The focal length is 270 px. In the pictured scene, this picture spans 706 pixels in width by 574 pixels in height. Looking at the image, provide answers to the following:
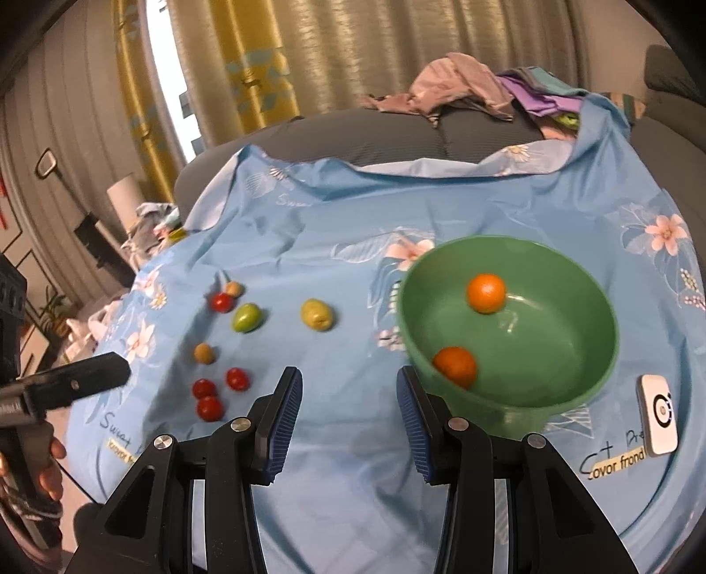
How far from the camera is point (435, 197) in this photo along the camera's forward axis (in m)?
0.507

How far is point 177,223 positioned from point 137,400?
0.643m

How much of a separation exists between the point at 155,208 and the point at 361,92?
84.7cm

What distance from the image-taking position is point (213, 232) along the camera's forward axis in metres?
0.558

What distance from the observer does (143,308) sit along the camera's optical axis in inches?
16.18

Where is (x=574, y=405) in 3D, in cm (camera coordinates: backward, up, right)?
(-11.6, -6.3, 13.6)

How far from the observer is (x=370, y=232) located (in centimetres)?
44.8

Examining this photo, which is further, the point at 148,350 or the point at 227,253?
the point at 227,253

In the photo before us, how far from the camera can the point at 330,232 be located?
1.541 feet

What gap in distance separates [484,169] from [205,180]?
2.309ft

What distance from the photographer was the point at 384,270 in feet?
1.073

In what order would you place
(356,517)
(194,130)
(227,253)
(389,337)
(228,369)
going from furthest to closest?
(194,130)
(227,253)
(228,369)
(389,337)
(356,517)

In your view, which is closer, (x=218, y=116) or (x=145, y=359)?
(x=145, y=359)

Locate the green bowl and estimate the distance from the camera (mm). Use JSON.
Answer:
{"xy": [574, 389], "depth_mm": 170}

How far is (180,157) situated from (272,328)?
103.4cm

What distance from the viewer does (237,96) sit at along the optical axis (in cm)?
78.4

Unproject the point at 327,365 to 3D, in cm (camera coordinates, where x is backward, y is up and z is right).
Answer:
(-27.8, -6.5, -2.6)

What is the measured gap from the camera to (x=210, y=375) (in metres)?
0.292
